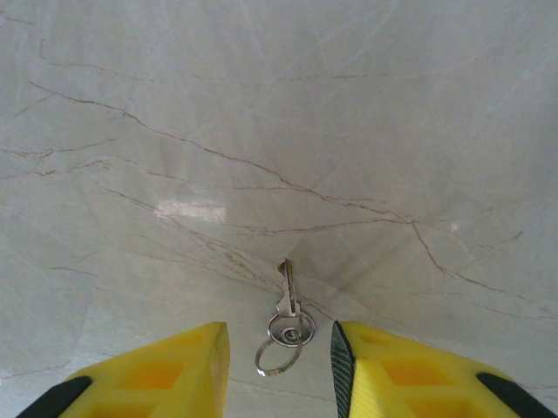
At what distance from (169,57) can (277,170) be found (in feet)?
0.120

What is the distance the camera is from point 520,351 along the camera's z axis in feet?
0.303

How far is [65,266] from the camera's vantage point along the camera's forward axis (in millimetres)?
115

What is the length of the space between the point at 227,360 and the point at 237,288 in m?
0.020

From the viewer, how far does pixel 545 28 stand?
2.50 inches

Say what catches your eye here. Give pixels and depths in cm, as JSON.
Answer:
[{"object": "key", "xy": [288, 300], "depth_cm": 10.1}]

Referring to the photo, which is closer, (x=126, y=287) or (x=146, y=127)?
(x=146, y=127)

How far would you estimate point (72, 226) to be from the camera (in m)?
0.107

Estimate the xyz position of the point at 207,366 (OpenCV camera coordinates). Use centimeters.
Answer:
(-1.4, 3.2, 6.9)

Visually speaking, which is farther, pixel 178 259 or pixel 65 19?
pixel 178 259

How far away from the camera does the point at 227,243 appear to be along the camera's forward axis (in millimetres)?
98

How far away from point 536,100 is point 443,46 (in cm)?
2.2

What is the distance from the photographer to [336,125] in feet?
0.258

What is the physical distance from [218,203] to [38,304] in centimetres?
8.8

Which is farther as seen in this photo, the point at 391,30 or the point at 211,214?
the point at 211,214

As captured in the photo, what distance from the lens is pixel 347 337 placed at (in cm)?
7.8

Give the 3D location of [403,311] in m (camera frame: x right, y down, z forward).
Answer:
(0.036, 0.028, 0.095)

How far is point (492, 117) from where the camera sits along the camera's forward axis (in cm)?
7.1
